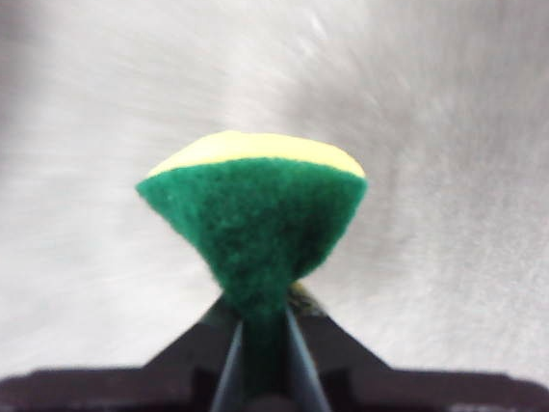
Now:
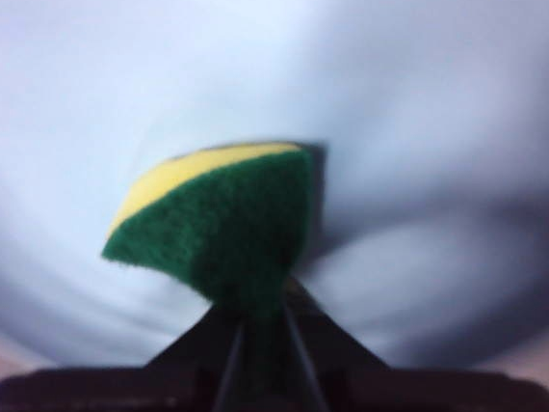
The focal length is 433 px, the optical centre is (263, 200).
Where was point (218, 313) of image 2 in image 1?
on the gripper
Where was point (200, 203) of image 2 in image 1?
moved
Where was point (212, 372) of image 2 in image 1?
on the gripper
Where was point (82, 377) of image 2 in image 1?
on the gripper
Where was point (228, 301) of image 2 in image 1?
on the gripper
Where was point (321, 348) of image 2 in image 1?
on the gripper
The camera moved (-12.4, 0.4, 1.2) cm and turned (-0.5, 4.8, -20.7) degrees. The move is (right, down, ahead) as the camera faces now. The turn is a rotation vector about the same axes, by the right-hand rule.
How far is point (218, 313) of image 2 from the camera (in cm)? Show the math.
In image 1: it moves with the camera, so can't triangulate
Depth ≈ 10.2 cm
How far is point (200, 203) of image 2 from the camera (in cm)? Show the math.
In image 1: it moved, so can't triangulate
Depth ≈ 11.1 cm
